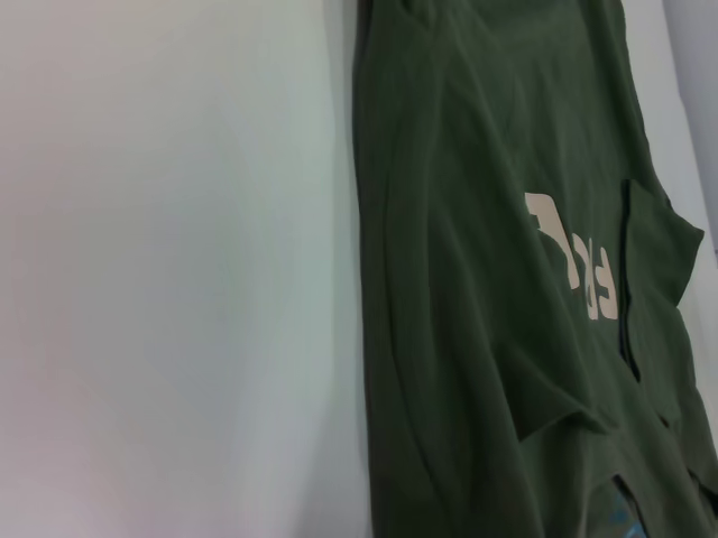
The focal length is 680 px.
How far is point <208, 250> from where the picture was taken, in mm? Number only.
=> 156
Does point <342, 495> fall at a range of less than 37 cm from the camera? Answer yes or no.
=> yes
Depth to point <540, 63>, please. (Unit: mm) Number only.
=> 379
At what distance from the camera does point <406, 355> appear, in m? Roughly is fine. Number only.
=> 0.21
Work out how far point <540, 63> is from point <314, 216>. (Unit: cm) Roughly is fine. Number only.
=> 24
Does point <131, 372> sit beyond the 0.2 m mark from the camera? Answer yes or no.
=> no
